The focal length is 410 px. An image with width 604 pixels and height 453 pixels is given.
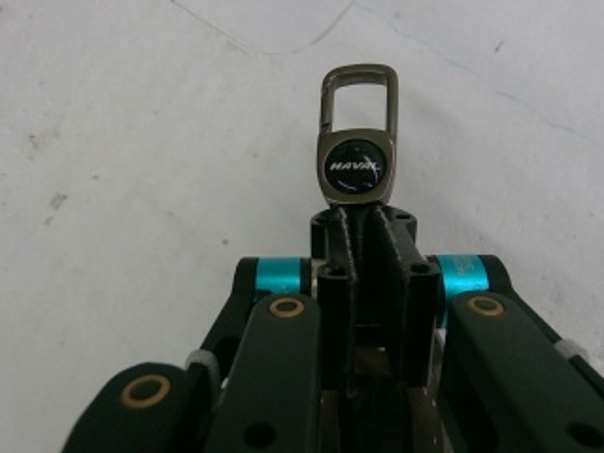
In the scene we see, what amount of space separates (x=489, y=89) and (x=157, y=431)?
138 mm

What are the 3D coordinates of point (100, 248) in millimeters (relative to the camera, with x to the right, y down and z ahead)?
(-83, 9, 172)

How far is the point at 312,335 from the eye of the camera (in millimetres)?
66

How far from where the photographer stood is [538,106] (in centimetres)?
13.2

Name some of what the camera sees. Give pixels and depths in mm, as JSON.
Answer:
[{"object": "dark metal key fob", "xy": [353, 142], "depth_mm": 99}]

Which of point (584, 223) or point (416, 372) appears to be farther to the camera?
point (584, 223)

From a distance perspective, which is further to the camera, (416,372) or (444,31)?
(444,31)

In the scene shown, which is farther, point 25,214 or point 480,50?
point 25,214

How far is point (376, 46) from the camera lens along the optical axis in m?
0.150

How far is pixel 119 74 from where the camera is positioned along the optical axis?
0.180 metres

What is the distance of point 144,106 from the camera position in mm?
175

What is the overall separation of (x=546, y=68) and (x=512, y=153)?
3.1 centimetres

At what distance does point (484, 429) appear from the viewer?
0.202 feet

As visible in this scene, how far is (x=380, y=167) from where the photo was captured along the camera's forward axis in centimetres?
10.0

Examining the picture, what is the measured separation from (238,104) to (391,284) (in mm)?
107

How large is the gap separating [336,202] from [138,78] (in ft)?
0.399

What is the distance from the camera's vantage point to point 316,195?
149 millimetres

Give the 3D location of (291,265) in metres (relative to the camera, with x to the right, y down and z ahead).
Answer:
(-0.002, 0.009, 0.093)
